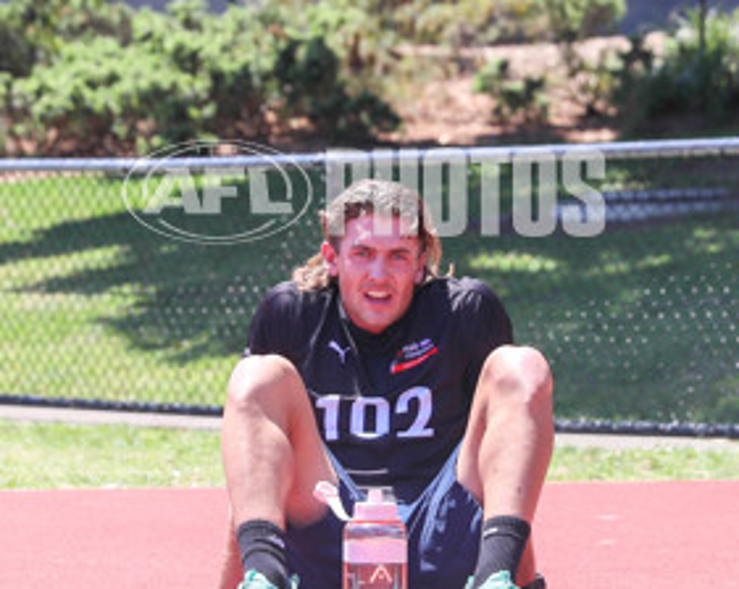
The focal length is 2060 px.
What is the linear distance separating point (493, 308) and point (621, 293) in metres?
8.06

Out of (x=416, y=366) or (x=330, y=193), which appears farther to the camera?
(x=330, y=193)

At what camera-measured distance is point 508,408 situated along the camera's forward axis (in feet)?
18.0

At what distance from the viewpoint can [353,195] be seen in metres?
5.68

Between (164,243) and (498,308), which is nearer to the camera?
(498,308)

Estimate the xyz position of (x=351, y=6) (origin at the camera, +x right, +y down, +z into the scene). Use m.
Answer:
(-0.20, -3.12, 22.17)

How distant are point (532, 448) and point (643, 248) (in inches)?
391

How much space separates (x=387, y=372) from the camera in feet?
19.0

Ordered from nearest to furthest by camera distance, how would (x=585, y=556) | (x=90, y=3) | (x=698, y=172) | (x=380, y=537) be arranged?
(x=380, y=537) < (x=585, y=556) < (x=698, y=172) < (x=90, y=3)

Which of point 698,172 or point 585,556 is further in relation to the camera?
point 698,172

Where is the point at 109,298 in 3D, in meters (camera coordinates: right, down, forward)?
(-1.70, 0.02, 13.45)

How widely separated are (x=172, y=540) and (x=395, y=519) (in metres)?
2.34

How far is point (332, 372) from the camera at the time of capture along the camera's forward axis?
19.0ft

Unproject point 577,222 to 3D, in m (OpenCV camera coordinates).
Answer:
(1.65, -0.57, 16.29)

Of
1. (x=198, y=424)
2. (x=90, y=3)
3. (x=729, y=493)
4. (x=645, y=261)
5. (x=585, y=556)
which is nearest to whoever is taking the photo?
(x=585, y=556)

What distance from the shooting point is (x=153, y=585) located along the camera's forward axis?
6723 millimetres

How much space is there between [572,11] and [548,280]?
10.6m

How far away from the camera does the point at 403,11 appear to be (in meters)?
23.4

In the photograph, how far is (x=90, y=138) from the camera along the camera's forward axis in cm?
1987

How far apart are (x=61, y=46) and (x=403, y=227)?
16133 millimetres

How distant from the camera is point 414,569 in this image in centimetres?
566

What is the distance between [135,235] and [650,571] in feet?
30.1

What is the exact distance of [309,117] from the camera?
2030 centimetres
